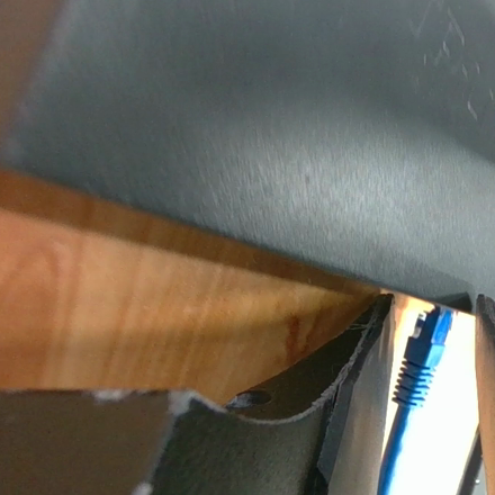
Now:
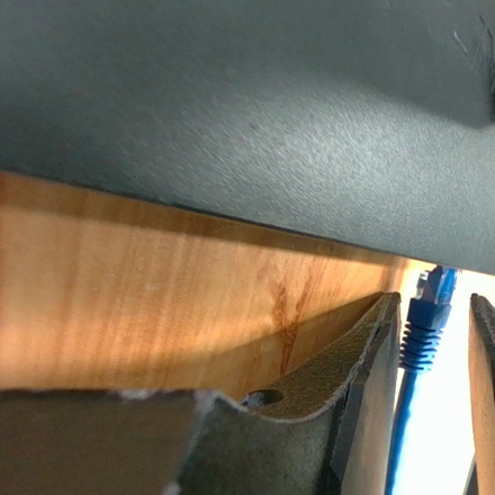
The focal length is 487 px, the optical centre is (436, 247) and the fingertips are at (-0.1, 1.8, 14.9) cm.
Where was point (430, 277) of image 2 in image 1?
[428, 318]
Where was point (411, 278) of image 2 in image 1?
[409, 317]
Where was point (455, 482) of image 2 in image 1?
out of view
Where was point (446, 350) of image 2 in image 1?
[439, 385]
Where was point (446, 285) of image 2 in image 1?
[441, 326]
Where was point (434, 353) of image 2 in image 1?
[427, 390]
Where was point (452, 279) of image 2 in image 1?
[448, 321]
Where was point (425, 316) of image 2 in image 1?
[421, 354]
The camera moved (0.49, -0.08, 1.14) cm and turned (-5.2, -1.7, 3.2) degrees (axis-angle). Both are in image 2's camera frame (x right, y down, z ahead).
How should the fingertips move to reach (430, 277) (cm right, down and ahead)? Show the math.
Match in image 1: (428, 318)
Lens distortion: small
Without the rotation = (428, 318) rotated by (5.2, 1.7, -3.2) degrees = (445, 273)
Shift in x = 445 - 430 = 15 px
Pixels from centre = 445 - 436 = 9 px
Depth = (focal length * move right - pixels from centre * move ahead) / shift = (487 * 0.49 - 9 * 1.14) / 15 = (238.63 - 10.26) / 15 = 228.37 / 15 = 15.2 cm
Right of the camera = (x - centre x) * depth / focal length = (430 - 436) * 15.2 / 487 = -0.2 cm
Down from the camera = (y - centre y) * depth / focal length = (277 - 247) * 15.2 / 487 = 0.9 cm
From the fingertips = (right, down, depth) - fingertips = (-0.2, 0.9, 15.2) - (-0.1, 1.8, 14.9) = (-0.1, -0.9, 0.3) cm
Between the fingers? maybe
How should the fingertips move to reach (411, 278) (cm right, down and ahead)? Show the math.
Match in image 1: (409, 317)
Lens distortion: small, but there's too little parallax to triangulate reliably
Depth: about 16.2 cm
Right of the camera = (x - centre x) * depth / focal length = (411 - 436) * 16.2 / 487 = -0.8 cm
Down from the camera = (y - centre y) * depth / focal length = (278 - 247) * 16.2 / 487 = 1.0 cm
From the fingertips = (right, down, depth) - fingertips = (-0.8, 1.0, 16.2) - (-0.1, 1.8, 14.9) = (-0.7, -0.8, 1.3) cm
Between the fingers? maybe
